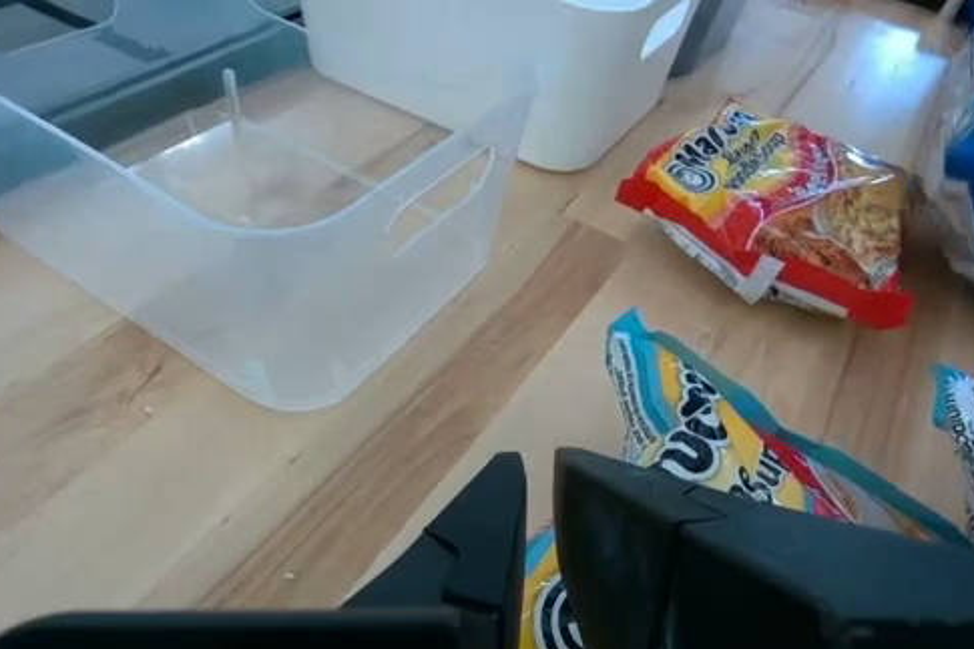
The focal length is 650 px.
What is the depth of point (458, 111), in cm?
32.9
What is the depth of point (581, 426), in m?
0.223
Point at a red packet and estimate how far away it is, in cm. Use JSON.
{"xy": [782, 209], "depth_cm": 26.8}
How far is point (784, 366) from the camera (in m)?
0.251
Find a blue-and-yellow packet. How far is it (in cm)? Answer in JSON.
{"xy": [732, 463], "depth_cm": 14.3}
